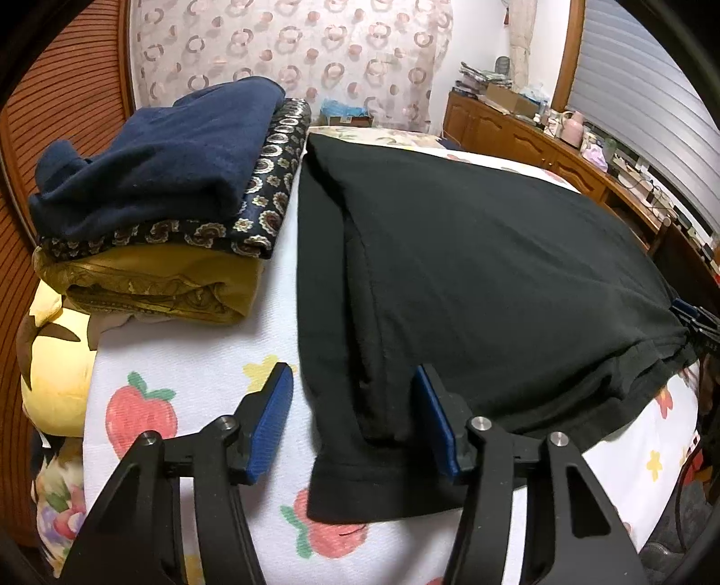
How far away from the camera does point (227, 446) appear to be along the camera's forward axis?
0.067 metres

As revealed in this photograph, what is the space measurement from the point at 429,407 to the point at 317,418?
0.045m

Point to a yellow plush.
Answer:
(54,360)

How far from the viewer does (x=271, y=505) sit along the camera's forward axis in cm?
8.4

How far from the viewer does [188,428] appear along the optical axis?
9.9 centimetres

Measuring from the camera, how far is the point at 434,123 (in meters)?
1.813

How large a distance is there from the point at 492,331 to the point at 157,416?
0.171 meters

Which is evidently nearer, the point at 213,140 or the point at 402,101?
the point at 213,140

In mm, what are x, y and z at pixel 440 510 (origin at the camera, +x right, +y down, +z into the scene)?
(35, 82, 85)

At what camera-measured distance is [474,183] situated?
0.780 feet

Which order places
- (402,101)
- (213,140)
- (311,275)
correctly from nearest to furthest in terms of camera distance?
(213,140) → (311,275) → (402,101)

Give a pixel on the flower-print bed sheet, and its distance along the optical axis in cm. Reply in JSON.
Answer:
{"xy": [189, 342], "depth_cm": 12.8}

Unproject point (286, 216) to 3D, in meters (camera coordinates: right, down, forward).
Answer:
(-0.049, -0.064, 0.195)

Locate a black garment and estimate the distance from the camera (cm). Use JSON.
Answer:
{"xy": [473, 279], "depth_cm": 15.0}

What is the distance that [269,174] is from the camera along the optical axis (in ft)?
0.426

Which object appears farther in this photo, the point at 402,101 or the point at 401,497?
the point at 402,101

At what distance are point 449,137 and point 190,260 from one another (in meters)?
2.328

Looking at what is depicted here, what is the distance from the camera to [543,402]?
0.363ft

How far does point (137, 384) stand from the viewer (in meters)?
0.109
